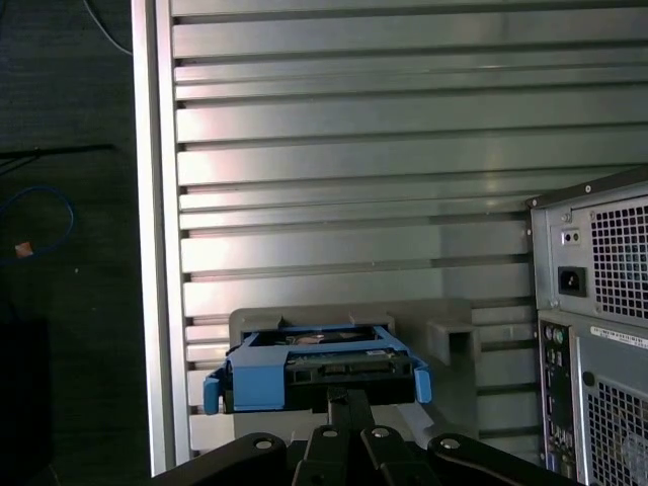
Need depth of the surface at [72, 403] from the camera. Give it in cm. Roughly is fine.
about 115 cm
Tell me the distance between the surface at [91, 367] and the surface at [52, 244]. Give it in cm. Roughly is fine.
about 38 cm
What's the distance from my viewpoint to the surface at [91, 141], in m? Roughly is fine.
about 1.19 m
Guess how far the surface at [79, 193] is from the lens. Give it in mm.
about 1185 mm
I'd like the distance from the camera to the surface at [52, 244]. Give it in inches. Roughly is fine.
about 46 in
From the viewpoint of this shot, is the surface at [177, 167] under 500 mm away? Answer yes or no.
yes
